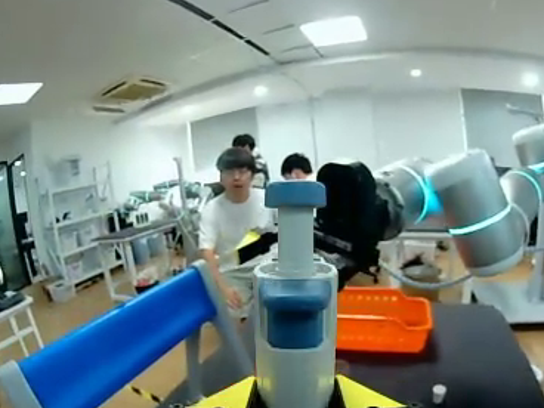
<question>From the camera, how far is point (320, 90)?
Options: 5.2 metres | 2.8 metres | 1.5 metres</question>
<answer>5.2 metres</answer>
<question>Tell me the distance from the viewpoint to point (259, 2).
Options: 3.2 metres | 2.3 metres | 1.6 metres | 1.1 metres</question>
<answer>2.3 metres</answer>
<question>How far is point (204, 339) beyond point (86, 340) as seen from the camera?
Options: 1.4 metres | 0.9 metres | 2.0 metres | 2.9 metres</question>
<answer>2.0 metres</answer>
